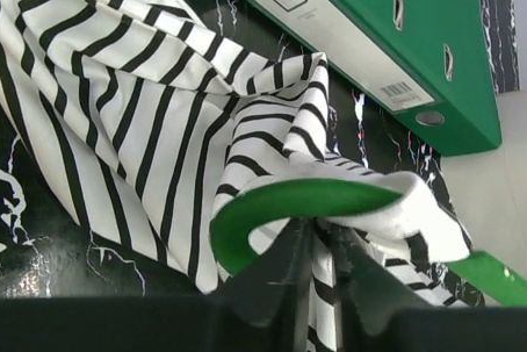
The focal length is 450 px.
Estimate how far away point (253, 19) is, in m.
0.348
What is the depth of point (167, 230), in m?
0.253
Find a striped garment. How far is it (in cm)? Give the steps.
Pixel: (148, 119)
Edge pixels: (99, 232), (243, 47)
Apparent size = √((243 - 99)² + (232 - 47)²) = 234 px
Physical size ≈ 13.0 cm
Depth = focal length × physical size / apparent size = 450 × 13.0 / 234 = 25.0 cm
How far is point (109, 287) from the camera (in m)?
0.264
